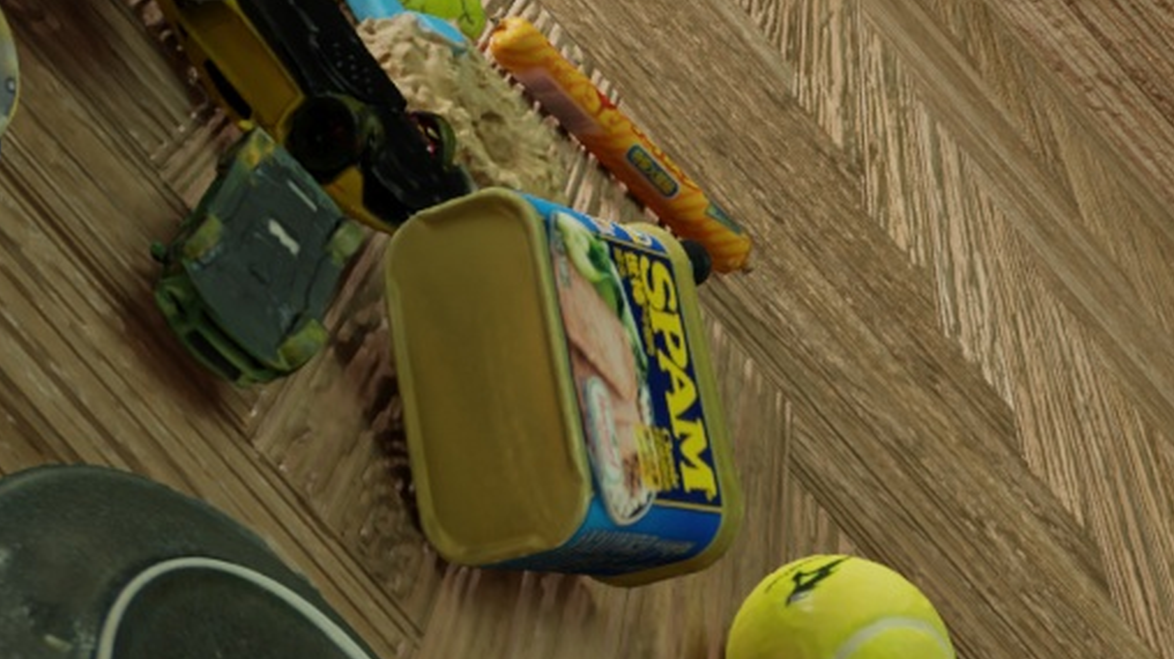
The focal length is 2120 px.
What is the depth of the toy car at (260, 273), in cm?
53.5
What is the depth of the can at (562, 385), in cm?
58.1
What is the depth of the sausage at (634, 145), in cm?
88.5
